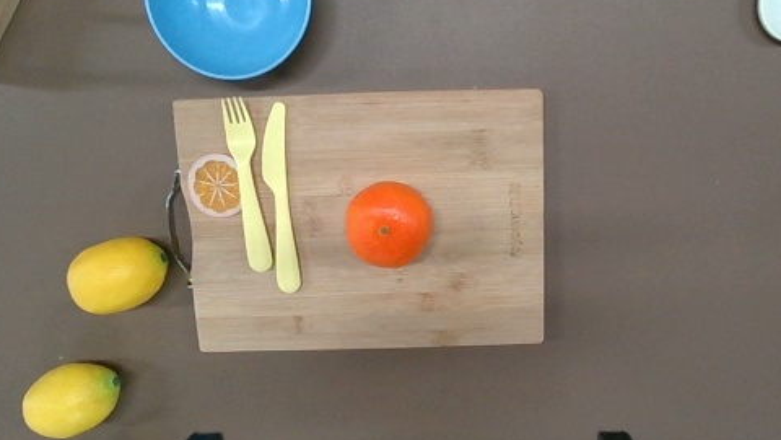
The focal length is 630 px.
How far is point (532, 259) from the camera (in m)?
0.583
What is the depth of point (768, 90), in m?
0.569
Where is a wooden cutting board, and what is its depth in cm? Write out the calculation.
Position in the image: (464, 147)
Endpoints: (191, 224), (542, 216)
Size in pixels = √((542 − 191)² + (224 − 216)²) = 351 px
Real size ≈ 32.1 cm
Distance from the camera = focal length × real size / size in pixels = 630 × 32.1 / 351 = 57.6 cm
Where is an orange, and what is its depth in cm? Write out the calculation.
Position in the image: (213, 191)
Endpoints: (213, 155), (213, 215)
Size in pixels = 215 − 155 = 60 px
Real size ≈ 5.5 cm
Distance from the camera = focal length × real size / size in pixels = 630 × 5.5 / 60 = 57.8 cm
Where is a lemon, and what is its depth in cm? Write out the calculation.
Position in the image: (74, 396)
Endpoints: (71, 364), (71, 435)
Size in pixels = 435 − 364 = 71 px
Real size ≈ 6.3 cm
Distance from the camera = focal length × real size / size in pixels = 630 × 6.3 / 71 = 55.9 cm
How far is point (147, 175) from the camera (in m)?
0.580
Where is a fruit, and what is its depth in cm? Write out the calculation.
Position in the image: (116, 274)
Endpoints: (107, 241), (130, 309)
Size in pixels = √((130 − 107)² + (309 − 241)²) = 72 px
Real size ≈ 6.3 cm
Distance from the camera = focal length × real size / size in pixels = 630 × 6.3 / 72 = 55.1 cm
